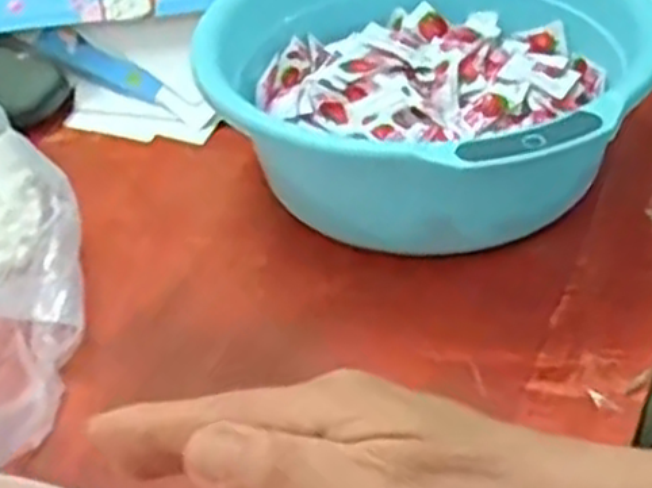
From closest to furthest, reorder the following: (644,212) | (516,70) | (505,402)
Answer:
(505,402)
(644,212)
(516,70)

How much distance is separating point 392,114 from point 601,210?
0.514 feet

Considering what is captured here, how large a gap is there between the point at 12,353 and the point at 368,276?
20.9 cm

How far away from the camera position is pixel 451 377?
52.6 centimetres

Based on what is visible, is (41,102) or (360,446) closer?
(360,446)

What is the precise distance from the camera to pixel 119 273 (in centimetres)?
60.4

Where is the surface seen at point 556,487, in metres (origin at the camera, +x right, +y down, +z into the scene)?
(0.066, 0.070, 0.271)

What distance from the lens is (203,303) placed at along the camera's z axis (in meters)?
0.58

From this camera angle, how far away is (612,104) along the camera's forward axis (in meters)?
0.51

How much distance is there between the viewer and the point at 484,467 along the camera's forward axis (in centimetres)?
27.0

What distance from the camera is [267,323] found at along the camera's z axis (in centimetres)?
57.2

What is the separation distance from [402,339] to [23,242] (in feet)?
0.83

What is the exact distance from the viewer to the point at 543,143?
0.49m

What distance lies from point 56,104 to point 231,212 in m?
0.21

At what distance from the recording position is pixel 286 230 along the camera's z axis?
62.5cm

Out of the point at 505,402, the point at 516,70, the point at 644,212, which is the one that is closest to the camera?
the point at 505,402

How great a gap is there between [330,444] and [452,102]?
444 millimetres

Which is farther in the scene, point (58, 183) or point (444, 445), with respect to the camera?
point (58, 183)

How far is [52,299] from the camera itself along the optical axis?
1.806ft

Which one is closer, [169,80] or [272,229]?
[272,229]

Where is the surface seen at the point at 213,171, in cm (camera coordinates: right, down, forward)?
(-8.0, -5.3, 68.4)

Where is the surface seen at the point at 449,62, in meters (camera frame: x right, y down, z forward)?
(0.091, -0.133, 0.686)

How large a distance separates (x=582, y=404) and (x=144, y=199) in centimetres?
33.6
